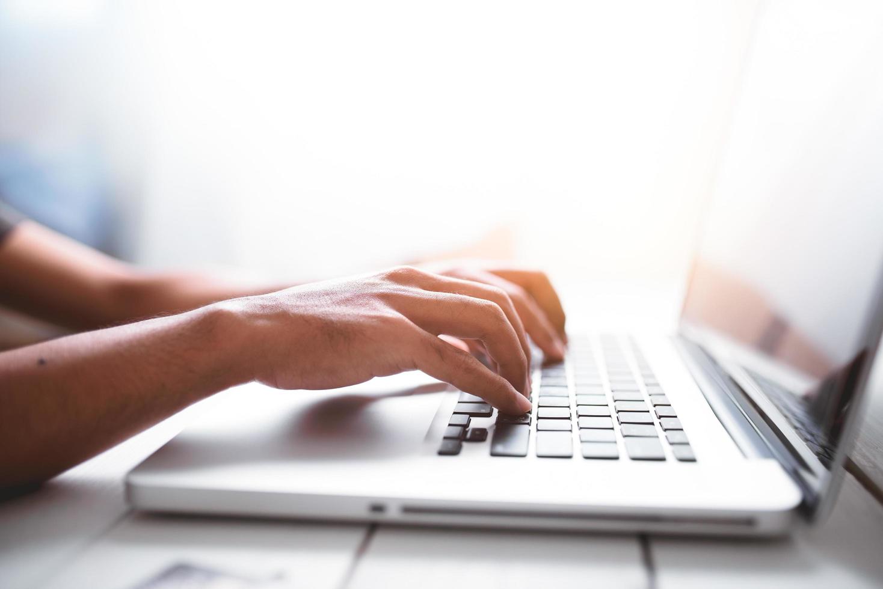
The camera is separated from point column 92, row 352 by 30.6 centimeters.
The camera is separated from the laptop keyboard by 32.6 centimeters.
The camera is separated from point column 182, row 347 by 31.0 centimeters.
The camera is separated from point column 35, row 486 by 29.7 centimeters.
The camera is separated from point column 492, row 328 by 34.2 centimeters.
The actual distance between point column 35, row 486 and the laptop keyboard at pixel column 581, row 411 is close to 21.6 centimeters.
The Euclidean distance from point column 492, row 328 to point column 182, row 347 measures 12.9 centimeters.
